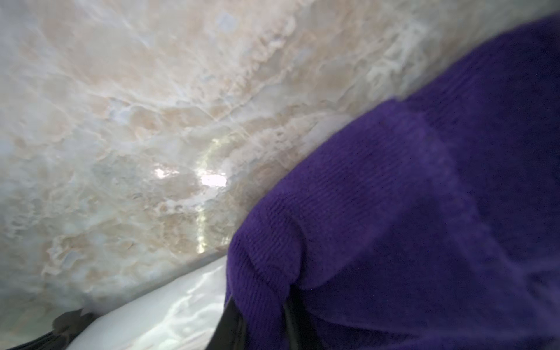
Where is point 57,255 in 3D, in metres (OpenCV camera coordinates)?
(-0.121, 0.043, 0.112)

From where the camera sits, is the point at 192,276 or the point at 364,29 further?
the point at 192,276

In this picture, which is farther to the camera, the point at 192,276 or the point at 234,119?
the point at 192,276

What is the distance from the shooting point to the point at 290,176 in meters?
0.079

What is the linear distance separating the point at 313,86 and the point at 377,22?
25mm

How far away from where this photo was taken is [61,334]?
111mm

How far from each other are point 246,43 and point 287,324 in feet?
0.296

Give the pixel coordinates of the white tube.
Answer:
(170, 311)

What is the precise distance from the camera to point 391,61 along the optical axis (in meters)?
0.064

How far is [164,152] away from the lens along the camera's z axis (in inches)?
3.24

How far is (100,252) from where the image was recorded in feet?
0.355

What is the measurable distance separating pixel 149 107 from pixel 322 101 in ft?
0.213

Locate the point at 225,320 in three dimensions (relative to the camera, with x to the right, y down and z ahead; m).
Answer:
(-0.016, 0.048, 0.069)

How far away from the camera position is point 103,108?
0.076 m

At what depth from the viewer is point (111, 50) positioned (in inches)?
2.68

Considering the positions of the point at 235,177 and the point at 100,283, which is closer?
the point at 235,177

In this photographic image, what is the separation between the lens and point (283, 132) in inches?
2.99

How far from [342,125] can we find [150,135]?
0.076m
